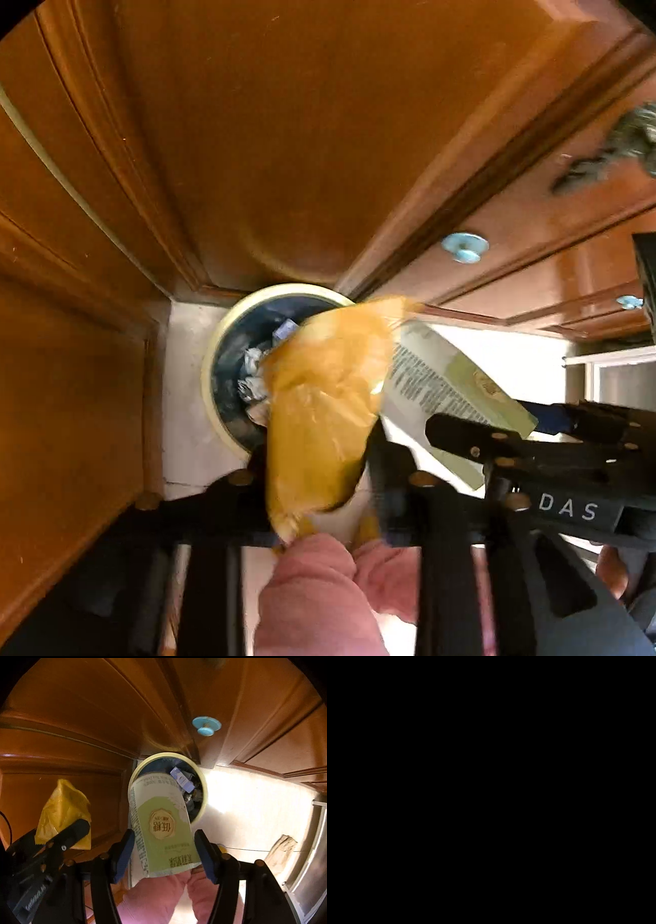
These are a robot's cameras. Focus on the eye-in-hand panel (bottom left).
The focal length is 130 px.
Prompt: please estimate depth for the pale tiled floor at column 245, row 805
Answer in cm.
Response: about 47.6 centimeters

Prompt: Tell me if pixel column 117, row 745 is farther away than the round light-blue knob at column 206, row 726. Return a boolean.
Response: true

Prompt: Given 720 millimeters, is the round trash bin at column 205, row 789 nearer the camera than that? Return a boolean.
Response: true

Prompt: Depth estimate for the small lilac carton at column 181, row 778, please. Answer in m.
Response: about 0.447 meters

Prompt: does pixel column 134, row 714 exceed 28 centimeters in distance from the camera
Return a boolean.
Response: false

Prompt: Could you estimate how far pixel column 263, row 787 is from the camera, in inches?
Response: about 17.2 inches

